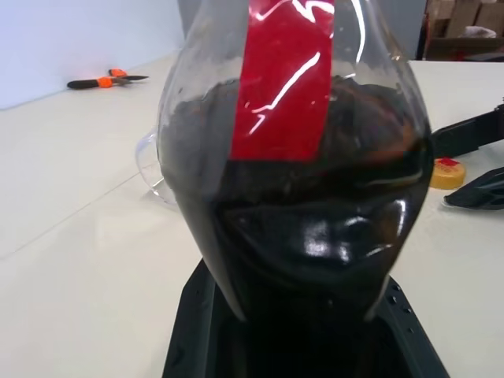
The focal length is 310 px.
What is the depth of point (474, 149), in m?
0.26
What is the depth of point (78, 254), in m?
0.21
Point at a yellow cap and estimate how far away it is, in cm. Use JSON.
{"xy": [449, 175], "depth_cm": 23.7}
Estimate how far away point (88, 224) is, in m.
0.24
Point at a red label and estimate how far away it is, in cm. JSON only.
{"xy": [286, 71], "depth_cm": 5.7}
